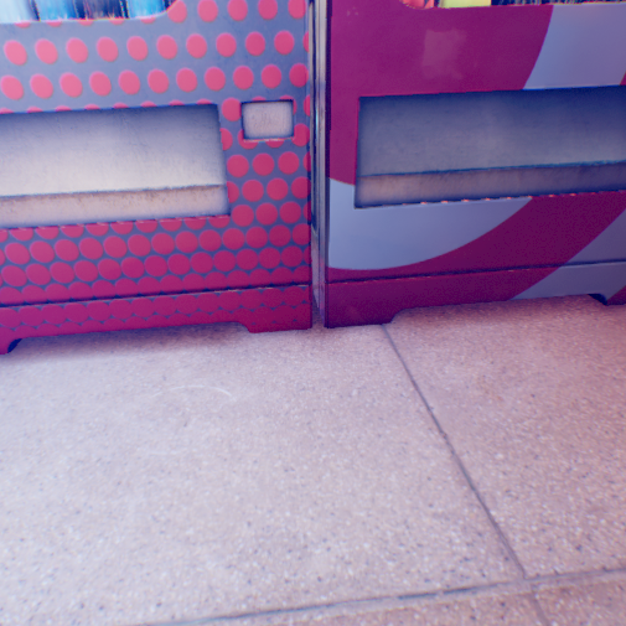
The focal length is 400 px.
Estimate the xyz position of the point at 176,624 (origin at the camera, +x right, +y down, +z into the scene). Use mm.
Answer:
(-197, 447, 565)

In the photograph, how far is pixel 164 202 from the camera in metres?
0.99

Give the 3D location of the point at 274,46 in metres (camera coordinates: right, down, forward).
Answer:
(-0.09, -0.58, 0.85)

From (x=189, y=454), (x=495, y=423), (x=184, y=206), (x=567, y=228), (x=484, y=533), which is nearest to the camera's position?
(x=484, y=533)

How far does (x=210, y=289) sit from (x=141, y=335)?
29cm

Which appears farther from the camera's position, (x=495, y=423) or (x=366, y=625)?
(x=495, y=423)

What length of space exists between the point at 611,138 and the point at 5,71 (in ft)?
4.85

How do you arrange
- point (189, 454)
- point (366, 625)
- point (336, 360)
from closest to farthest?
1. point (366, 625)
2. point (189, 454)
3. point (336, 360)

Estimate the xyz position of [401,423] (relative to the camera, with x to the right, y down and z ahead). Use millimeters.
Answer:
(193, 245, 899)

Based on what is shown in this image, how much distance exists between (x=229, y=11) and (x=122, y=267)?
653 mm

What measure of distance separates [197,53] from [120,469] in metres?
0.89

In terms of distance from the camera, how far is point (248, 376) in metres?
1.04

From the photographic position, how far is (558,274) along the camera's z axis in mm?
1251

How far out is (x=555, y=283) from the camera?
49.9 inches

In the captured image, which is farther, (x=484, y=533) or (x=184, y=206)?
(x=184, y=206)

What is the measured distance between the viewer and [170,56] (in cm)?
83

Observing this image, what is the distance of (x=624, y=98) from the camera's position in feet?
3.59

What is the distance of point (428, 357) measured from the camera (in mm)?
1105

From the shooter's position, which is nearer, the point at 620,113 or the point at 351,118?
the point at 351,118

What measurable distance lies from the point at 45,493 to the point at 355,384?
696mm

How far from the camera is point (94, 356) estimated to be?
1114mm

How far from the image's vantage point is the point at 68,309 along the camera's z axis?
3.55 feet

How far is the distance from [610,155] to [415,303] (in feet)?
2.08
